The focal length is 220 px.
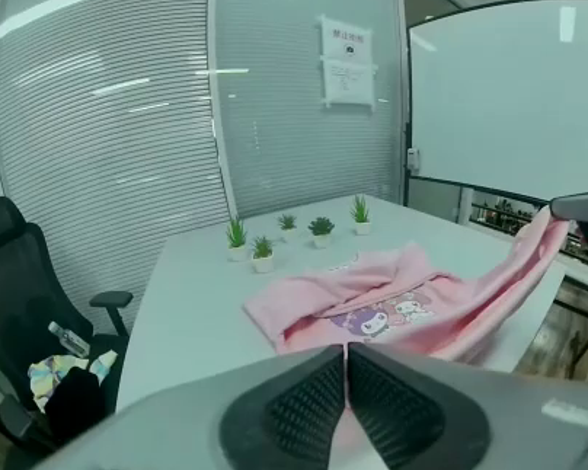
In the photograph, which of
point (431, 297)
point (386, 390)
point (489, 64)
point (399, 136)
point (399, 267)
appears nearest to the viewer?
point (386, 390)

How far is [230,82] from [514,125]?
48.92 inches

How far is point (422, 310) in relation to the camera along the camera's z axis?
0.331 metres

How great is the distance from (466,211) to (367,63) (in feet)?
5.560

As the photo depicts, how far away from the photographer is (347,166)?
1.201 meters

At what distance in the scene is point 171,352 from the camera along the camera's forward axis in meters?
0.363

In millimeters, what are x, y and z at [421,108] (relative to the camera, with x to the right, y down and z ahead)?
(663, -704, 967)

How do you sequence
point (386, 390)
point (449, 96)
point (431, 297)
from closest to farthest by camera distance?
1. point (386, 390)
2. point (431, 297)
3. point (449, 96)

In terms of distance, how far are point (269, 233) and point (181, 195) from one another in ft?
1.541

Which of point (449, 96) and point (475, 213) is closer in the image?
point (449, 96)

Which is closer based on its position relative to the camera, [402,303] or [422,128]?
[402,303]

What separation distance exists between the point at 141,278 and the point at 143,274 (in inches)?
1.01

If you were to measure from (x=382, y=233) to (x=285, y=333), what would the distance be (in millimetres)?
476

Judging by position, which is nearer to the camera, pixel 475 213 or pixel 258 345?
pixel 258 345

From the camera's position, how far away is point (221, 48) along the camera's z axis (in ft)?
2.602

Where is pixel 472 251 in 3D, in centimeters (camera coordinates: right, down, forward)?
(49.6, 4.5, 49.0)

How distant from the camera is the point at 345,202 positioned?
1.052m

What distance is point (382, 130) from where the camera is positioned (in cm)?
119.9

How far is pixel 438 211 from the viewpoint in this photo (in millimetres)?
1739

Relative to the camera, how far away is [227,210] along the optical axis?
1.049 meters

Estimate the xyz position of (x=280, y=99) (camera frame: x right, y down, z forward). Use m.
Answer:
(-0.084, -0.638, 0.960)

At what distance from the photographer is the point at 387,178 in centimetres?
133.7

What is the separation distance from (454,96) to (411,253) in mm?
907
